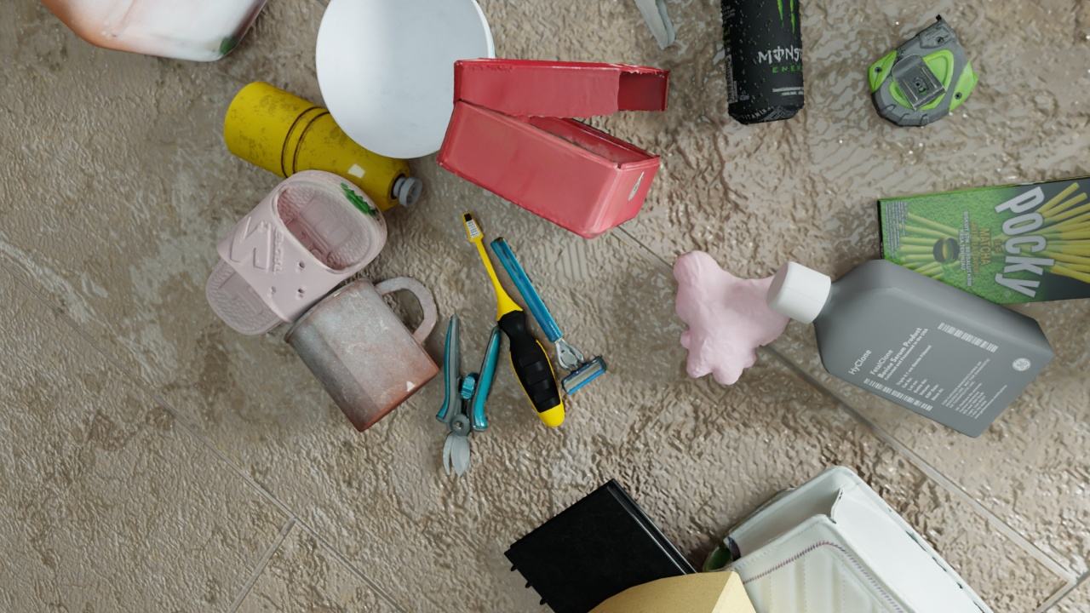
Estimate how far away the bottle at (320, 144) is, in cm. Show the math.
Edge pixels: (227, 109), (419, 196)
True size ≈ 17.8 cm
Size in the image = √((419 − 227)² + (196 − 109)²) = 211 px
Focal length ≈ 780 px
Depth = focal length × true size ÷ size in the image = 780 × 17.8 ÷ 211 = 65.8 cm
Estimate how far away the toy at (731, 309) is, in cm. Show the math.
Edge pixels: (700, 250), (700, 377)
True size ≈ 9.6 cm
Size in the image = 377 − 250 = 127 px
Depth = focal length × true size ÷ size in the image = 780 × 9.6 ÷ 127 = 59.0 cm
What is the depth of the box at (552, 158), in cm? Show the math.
Edge pixels: (437, 158), (659, 158)
True size ≈ 15.9 cm
Size in the image = 659 − 437 = 222 px
Depth = focal length × true size ÷ size in the image = 780 × 15.9 ÷ 222 = 55.9 cm
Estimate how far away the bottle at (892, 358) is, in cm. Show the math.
Edge pixels: (772, 278), (1026, 387)
True size ≈ 19.2 cm
Size in the image = √((1026 − 772)² + (387 − 278)²) = 276 px
Depth = focal length × true size ÷ size in the image = 780 × 19.2 ÷ 276 = 54.3 cm
